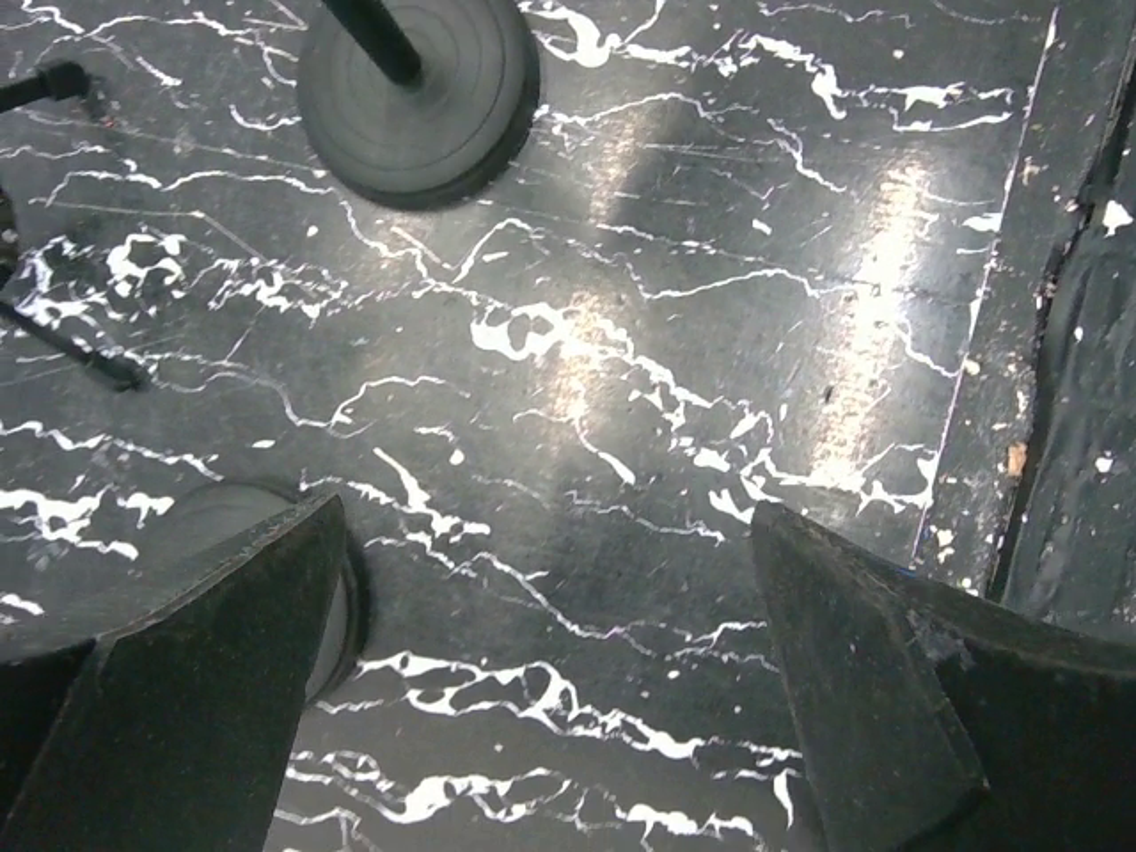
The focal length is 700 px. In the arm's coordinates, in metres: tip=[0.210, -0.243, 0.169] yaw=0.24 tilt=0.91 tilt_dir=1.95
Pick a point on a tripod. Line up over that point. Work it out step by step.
Tripod: pixel (61, 80)
Going straight down, the gripper lands at: (609, 482)
Gap right in the picture ≈ -0.263 m
Gap up in the picture ≈ 0.189 m
Picture right, in the arm's axes = (cos(yaw), sin(yaw)) = (cos(0.24), sin(0.24)) = (0.971, 0.238)
Picture up, in the arm's axes = (-sin(yaw), cos(yaw)) = (-0.238, 0.971)
Move = gap right × picture right + gap up × picture up = -0.263 × (0.971, 0.238) + 0.189 × (-0.238, 0.971) = (-0.300, 0.121) m
New position = tip + move = (0.210, -0.243) + (-0.300, 0.121) = (-0.090, -0.122) m
Length of the move = √((-0.300)² + 0.121²) = 0.323 m
Lined up to begin with (within 0.02 m)? 0.323 ≥ 0.02, so no
